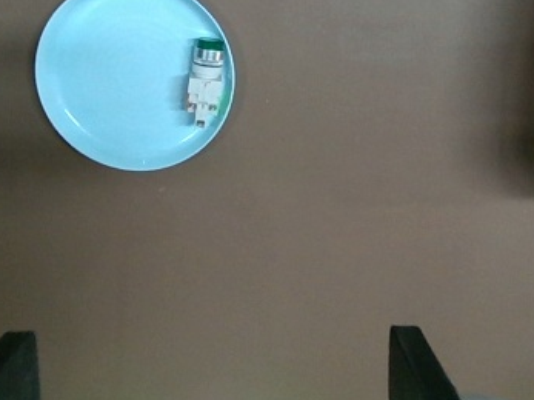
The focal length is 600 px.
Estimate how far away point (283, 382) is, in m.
0.68
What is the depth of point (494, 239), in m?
0.63
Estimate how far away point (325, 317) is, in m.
0.66
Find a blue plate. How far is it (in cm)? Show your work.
Location: (114, 48)
Edge pixels: (36, 73), (234, 73)
Apparent span = 234 - 36 = 198 px
Real span: about 18.6 cm
Depth = focal length * real span / apparent span = 600 * 18.6 / 198 = 56.4 cm
